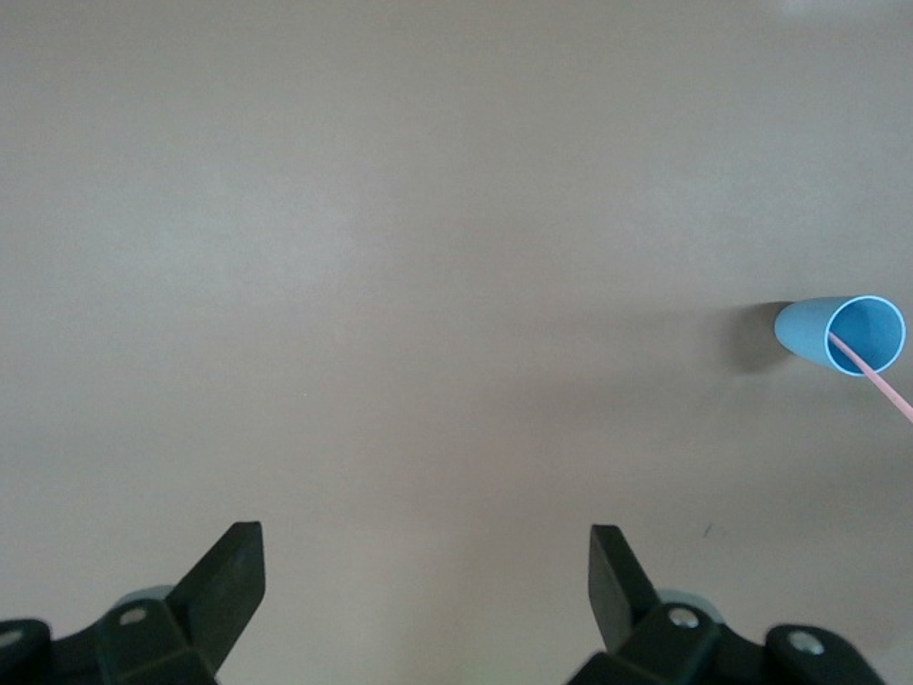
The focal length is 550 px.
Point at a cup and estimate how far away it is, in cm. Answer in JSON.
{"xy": [842, 333], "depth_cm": 59.1}
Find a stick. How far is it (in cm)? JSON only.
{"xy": [882, 384], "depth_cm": 48.3}
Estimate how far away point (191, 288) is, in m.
0.596
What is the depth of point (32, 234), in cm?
58.2
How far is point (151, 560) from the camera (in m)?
0.640
